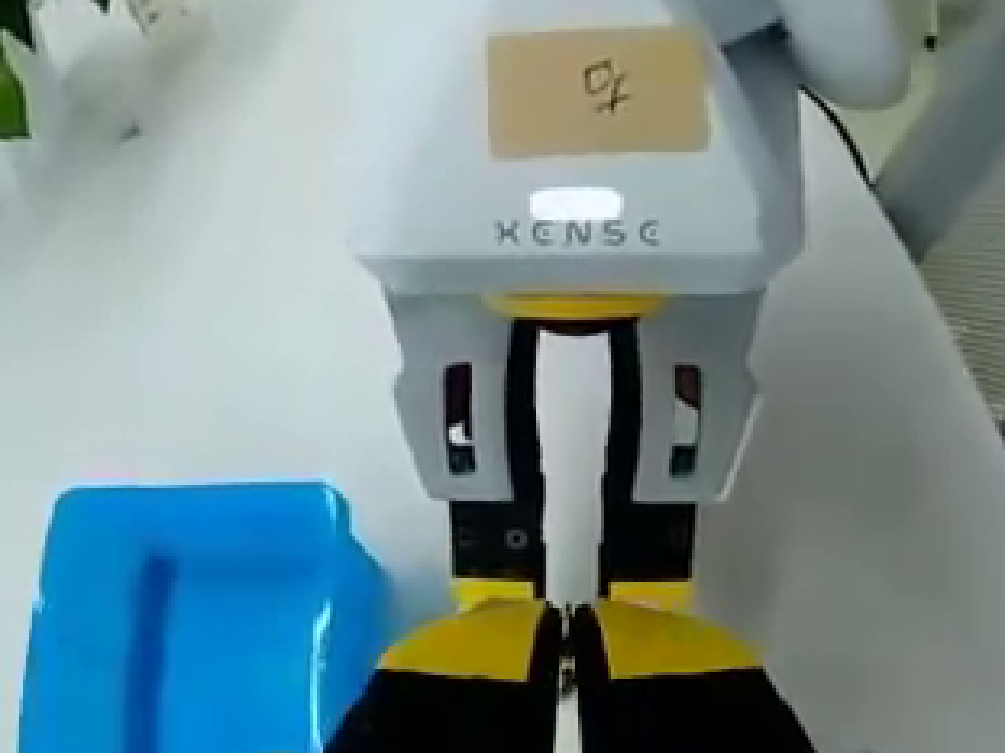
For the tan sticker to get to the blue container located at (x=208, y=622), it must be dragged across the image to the left.
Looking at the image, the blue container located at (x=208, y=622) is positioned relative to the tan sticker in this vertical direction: down.
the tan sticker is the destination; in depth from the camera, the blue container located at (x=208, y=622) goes closer
